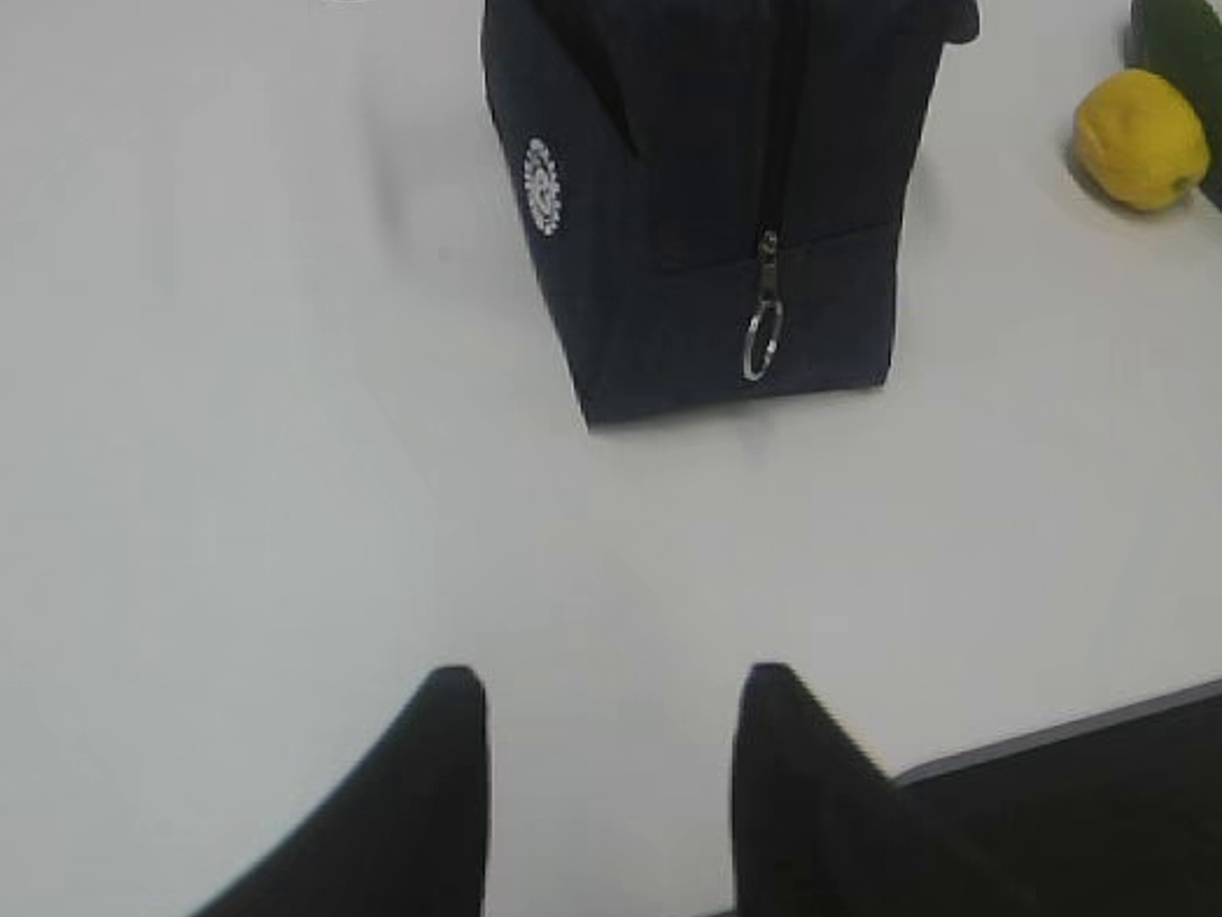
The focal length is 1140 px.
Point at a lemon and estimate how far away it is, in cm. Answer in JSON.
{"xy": [1141, 138], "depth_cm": 47.2}
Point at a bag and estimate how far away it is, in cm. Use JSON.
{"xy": [705, 157], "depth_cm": 32.7}
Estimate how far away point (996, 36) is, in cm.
57.3
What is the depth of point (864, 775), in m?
0.10
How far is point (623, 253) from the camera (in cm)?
35.2
